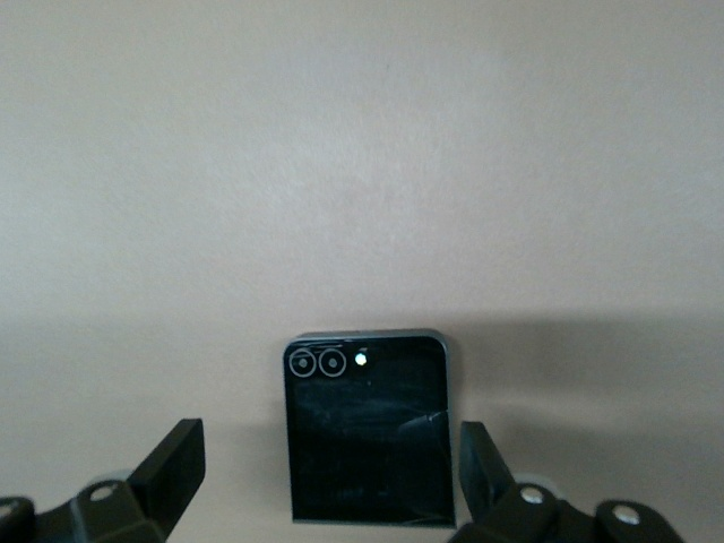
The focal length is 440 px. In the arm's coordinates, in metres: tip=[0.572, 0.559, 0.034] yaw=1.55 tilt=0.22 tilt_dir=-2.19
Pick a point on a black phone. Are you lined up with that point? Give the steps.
Black phone: pixel (368, 421)
Going straight down, the gripper lands at: (349, 412)
Error right in the picture ≈ 0.008 m
Error up in the picture ≈ -0.003 m
Picture right, in the arm's axes = (cos(yaw), sin(yaw)) = (cos(1.55), sin(1.55)) = (0.021, 1.000)
Picture up, in the arm's axes = (-sin(yaw), cos(yaw)) = (-1.000, 0.021)
Move = error right × picture right + error up × picture up = 0.008 × (0.021, 1.000) + (-0.003) × (-1.000, 0.021) = (0.003, 0.008) m
New position = tip + move = (0.572, 0.559) + (0.003, 0.008) = (0.575, 0.567) m
Distance to move = √(0.003² + 0.008²) = 0.009 m
Lined up (within 0.02 m)? 0.009 < 0.02, so yes
